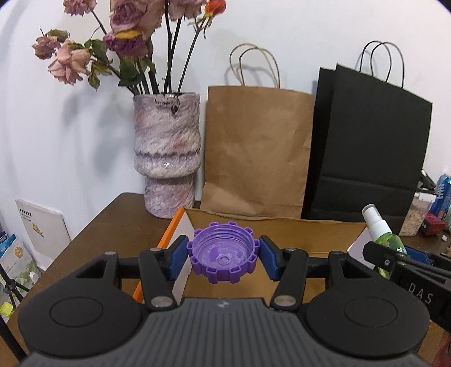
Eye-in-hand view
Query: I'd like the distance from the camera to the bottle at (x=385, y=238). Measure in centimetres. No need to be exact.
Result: 15 centimetres
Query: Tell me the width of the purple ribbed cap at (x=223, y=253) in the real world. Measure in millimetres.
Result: 46 millimetres
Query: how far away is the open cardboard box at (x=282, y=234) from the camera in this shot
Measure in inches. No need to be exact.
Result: 13 inches
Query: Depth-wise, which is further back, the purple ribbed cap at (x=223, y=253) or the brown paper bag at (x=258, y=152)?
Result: The brown paper bag
